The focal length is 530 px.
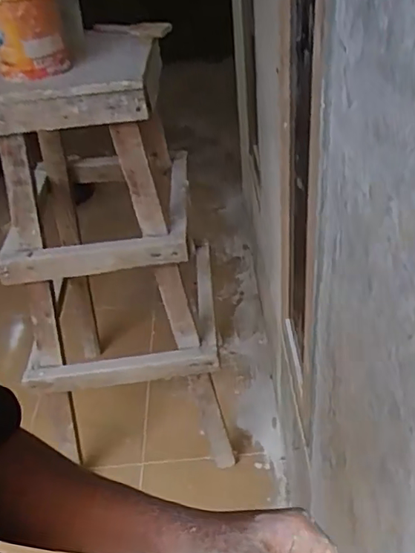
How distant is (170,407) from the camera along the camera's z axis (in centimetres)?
161.5

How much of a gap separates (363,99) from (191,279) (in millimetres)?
1203

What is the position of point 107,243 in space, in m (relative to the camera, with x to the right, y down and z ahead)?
(-0.210, -0.067, 1.140)

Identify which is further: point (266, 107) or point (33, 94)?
point (266, 107)

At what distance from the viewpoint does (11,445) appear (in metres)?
0.42

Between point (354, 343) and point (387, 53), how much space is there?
0.29m

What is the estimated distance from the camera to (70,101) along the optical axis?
97.1 cm

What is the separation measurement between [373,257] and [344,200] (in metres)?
0.10

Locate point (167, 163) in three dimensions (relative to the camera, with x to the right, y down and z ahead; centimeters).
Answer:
(-9.9, -28.0, 136.1)

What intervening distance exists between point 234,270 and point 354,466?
61.19 inches

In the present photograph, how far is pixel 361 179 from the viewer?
0.51m

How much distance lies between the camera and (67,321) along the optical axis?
1759 millimetres

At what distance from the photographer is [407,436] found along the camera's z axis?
1.394ft

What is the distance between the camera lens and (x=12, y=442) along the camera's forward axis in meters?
0.42

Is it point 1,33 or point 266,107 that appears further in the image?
point 266,107

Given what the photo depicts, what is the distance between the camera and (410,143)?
37.3 centimetres

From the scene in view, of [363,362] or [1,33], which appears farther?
[1,33]

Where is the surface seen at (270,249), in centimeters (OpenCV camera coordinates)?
(22.9, -9.8, 193.7)

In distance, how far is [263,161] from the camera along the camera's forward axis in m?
1.87

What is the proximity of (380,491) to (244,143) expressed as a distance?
160.2cm

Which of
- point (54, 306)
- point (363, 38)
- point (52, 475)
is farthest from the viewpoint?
point (54, 306)

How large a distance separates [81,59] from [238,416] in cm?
111.9

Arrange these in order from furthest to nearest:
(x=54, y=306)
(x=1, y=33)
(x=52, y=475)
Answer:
(x=54, y=306) → (x=1, y=33) → (x=52, y=475)
